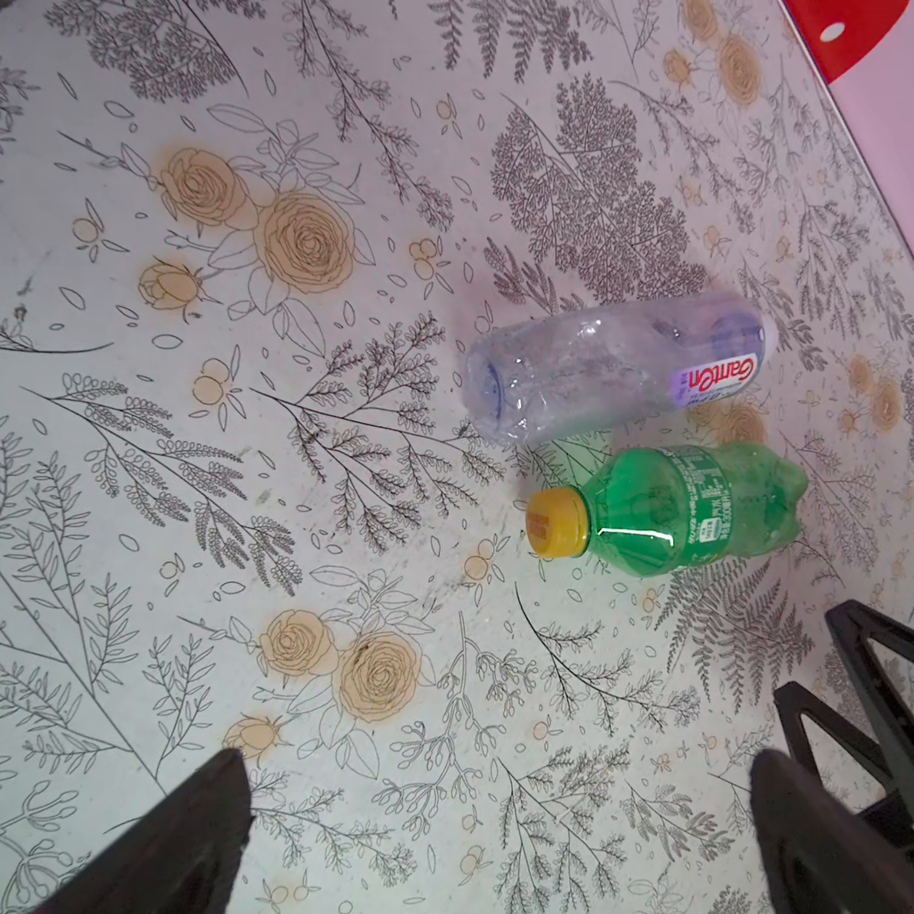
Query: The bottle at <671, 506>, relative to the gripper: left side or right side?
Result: right
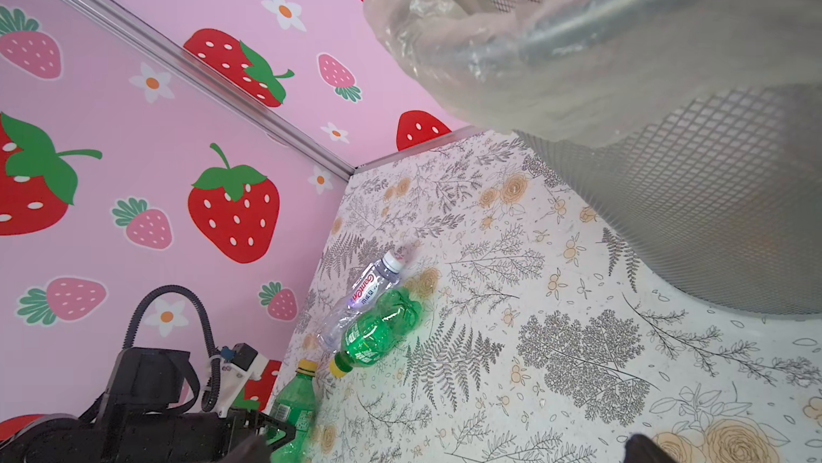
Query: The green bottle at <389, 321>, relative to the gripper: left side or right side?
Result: left
